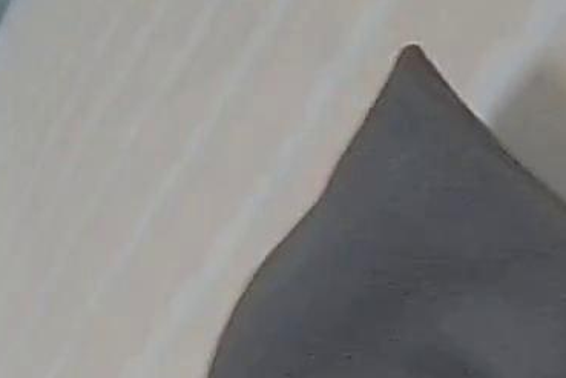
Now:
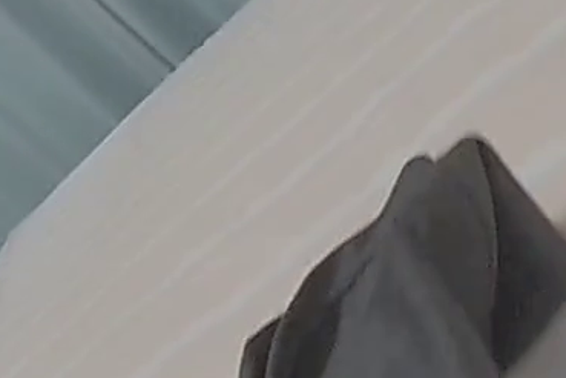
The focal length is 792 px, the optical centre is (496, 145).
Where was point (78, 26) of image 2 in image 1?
out of view
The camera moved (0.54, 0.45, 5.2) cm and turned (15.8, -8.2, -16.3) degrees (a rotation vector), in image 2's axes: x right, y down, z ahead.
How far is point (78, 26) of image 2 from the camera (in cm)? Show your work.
In image 1: out of view, so can't triangulate
Estimated depth ≈ 140.6 cm
